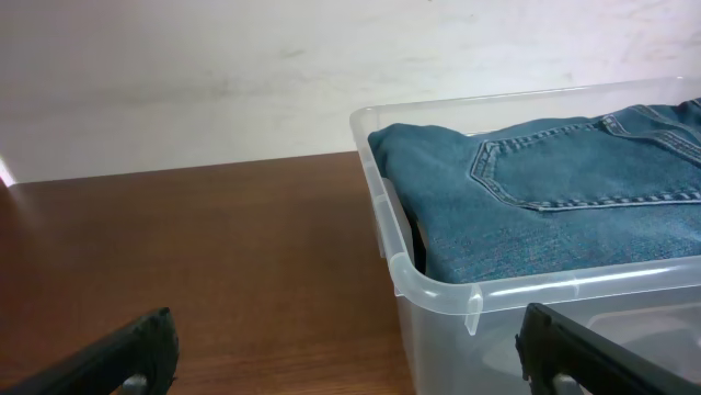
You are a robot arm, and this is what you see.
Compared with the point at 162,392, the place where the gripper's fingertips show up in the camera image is higher.
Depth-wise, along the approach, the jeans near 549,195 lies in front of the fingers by 153 mm.
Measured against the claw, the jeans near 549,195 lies right.
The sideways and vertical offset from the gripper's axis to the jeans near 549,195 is 139 mm to the right and 35 mm down.
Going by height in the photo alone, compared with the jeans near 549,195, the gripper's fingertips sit lower.
